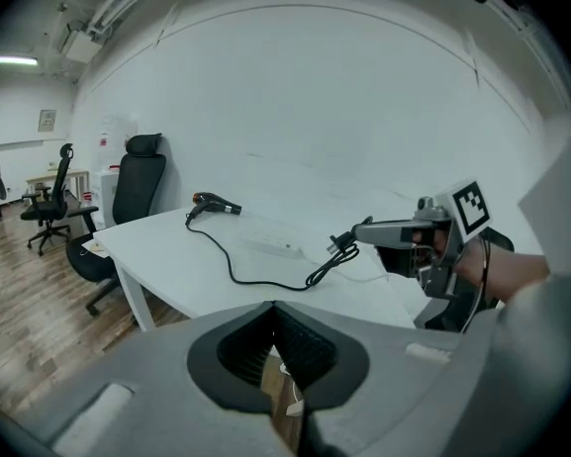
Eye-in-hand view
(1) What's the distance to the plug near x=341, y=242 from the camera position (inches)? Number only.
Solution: 8.3
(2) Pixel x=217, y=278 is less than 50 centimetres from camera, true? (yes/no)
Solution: Yes.
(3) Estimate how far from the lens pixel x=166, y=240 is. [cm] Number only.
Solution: 35.8
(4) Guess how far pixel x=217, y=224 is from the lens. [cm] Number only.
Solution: 55.6
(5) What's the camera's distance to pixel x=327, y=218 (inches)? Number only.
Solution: 28.2
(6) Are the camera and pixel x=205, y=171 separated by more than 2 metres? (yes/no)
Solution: No.
